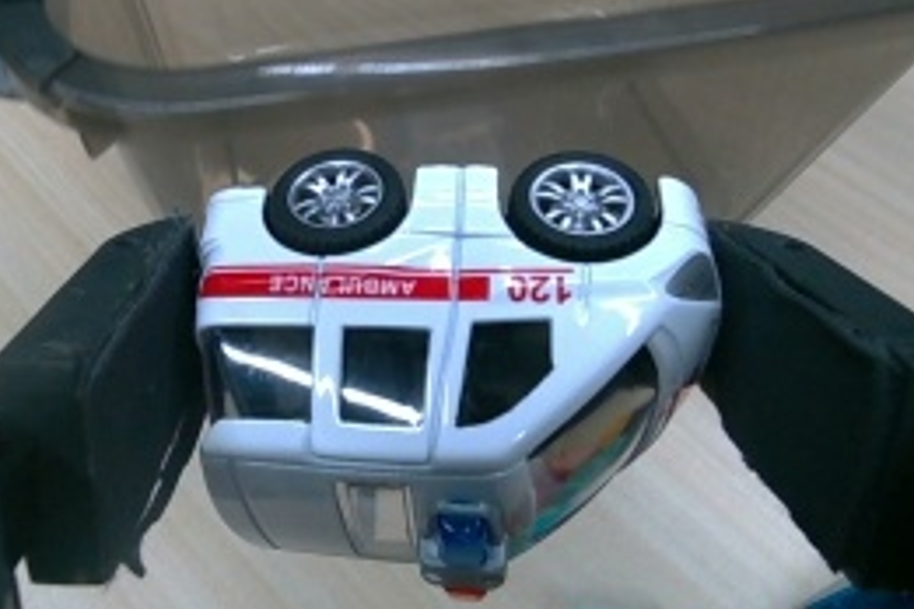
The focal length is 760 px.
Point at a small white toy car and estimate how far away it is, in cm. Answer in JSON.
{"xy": [457, 348], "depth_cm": 8.3}
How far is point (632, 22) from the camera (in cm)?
14.1
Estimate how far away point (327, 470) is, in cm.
8.0
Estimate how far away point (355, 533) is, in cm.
8.5
